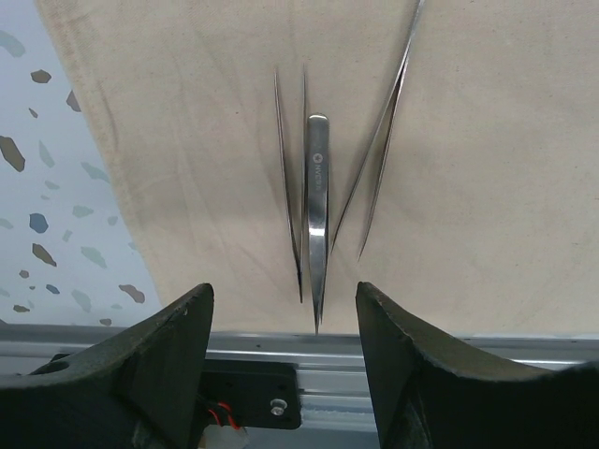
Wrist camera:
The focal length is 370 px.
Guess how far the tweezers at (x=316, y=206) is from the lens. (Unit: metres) 0.190 meters
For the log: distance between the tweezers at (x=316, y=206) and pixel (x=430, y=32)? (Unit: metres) 0.092 meters
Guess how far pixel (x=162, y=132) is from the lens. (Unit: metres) 0.182 meters
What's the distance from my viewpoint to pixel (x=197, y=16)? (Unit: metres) 0.153 meters
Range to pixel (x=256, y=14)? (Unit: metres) 0.150 meters
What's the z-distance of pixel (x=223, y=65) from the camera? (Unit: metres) 0.162 meters
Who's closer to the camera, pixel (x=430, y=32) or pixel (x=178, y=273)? pixel (x=430, y=32)
